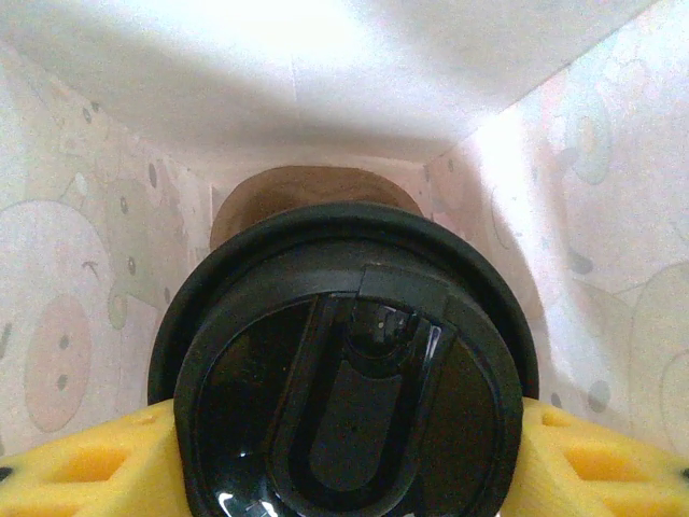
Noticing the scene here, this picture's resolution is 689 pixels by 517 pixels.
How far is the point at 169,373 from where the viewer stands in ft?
0.311

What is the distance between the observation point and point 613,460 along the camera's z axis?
70 mm

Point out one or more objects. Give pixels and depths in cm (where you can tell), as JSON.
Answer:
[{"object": "takeout coffee", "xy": [345, 367], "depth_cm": 7.7}, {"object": "pastel-printed paper bag", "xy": [75, 270]}]

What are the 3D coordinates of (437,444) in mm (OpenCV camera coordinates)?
(18, 35, 81)

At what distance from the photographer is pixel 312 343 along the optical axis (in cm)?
7.6

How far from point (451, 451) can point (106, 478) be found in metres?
0.059

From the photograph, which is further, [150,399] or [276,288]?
[150,399]

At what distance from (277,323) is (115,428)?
0.035 meters

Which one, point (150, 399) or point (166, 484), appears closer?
point (166, 484)

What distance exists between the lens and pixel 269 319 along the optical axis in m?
0.077

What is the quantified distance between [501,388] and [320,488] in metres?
0.039

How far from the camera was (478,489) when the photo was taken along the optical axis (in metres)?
0.083

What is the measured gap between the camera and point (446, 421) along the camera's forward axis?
0.080m

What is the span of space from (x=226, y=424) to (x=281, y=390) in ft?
0.041

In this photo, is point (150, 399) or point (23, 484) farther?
point (150, 399)

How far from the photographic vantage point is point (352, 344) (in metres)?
0.077

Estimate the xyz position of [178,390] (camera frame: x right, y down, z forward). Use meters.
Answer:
(-0.031, 0.024, 0.079)

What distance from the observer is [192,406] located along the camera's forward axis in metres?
0.078
